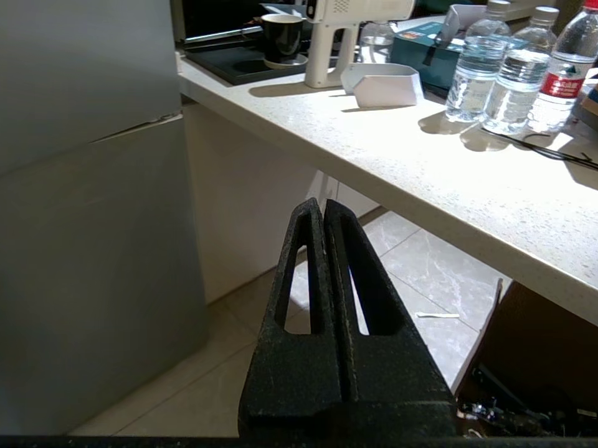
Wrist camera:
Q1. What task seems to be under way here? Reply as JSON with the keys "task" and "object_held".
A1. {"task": "unclear; the gripper is in front of a counter with its fingers together", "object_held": null}

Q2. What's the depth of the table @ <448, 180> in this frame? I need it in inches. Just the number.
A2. 22.0

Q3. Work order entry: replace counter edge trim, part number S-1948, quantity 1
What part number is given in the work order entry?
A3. S-1948

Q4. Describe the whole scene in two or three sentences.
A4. The view looks past a black gripper with its fingers together, toward a light speckled counter with clear plastic bottles, a small white open container, a white device and a dark cup on a saucer. Large flat grey panels fill the left side. Light tiles cover the floor below, and an open box with dark items inside sits at the lower right.

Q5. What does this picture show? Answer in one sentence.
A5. A black two-fingered gripper points toward a pale speckled countertop holding bottles, a dark cup and other items, with a grey cabinet-like surface on the left and a tiled floor below.

